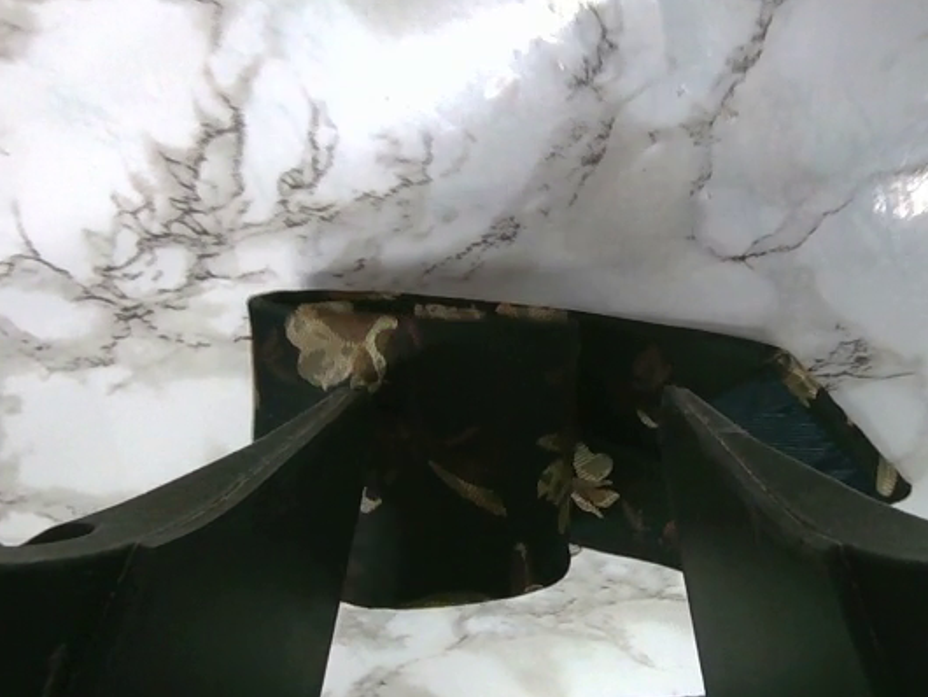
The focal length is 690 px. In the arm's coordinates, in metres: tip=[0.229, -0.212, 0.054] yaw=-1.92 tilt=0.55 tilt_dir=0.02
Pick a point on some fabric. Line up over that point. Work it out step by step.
Fabric: at (513, 452)
Going straight down, the gripper lands at: (519, 390)
Gap right in the picture ≈ -0.001 m
Gap up in the picture ≈ -0.015 m
Picture right, in the arm's axes = (cos(yaw), sin(yaw)) = (cos(-1.92), sin(-1.92)) = (-0.342, -0.940)
Picture up, in the arm's axes = (-sin(yaw), cos(yaw)) = (0.940, -0.342)
Move = gap right * picture right + gap up * picture up = -0.001 * (-0.342, -0.940) + (-0.015) * (0.940, -0.342) = (-0.014, 0.006) m
Target = tip + move = (0.229, -0.212) + (-0.014, 0.006) = (0.215, -0.206) m
Length of the move = sqrt((-0.014)^2 + 0.006^2) = 0.015 m
Lined up already (within 0.02 m)? 0.015 < 0.02, so yes
